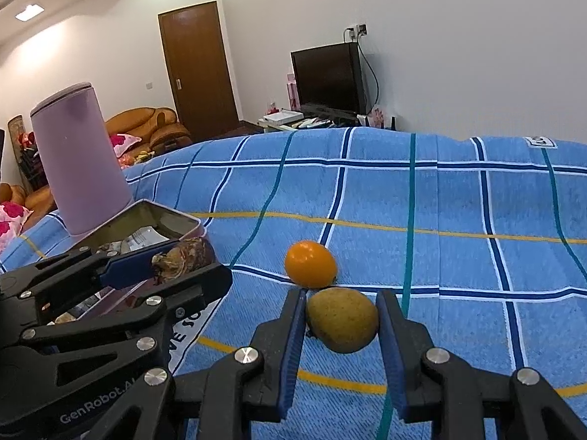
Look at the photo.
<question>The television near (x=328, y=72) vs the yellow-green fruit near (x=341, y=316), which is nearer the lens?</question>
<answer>the yellow-green fruit</answer>
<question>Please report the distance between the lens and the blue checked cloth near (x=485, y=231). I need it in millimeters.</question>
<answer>approx. 261 millimeters</answer>
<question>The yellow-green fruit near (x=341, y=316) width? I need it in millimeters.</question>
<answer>approx. 27 millimeters</answer>
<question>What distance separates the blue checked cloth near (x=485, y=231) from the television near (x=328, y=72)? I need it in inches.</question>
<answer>approx. 71.0 inches</answer>
